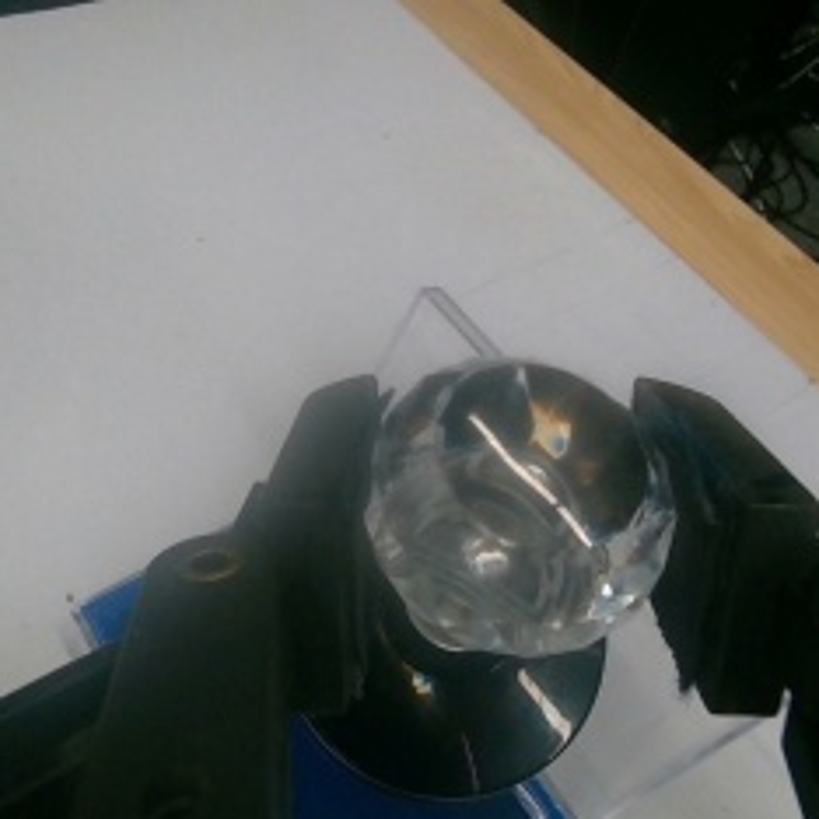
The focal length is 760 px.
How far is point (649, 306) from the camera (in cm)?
35.9
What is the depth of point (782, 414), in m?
0.34
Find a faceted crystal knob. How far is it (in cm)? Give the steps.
Position in the image: (519, 505)
Endpoints: (509, 651), (535, 365)
Apparent size = sqrt((535 - 509)^2 + (651 - 365)^2) = 287 px
Physical size ≈ 3.4 cm
Distance = focal length * physical size / apparent size = 760 * 3.4 / 287 = 9.0 cm
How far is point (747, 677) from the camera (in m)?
0.08
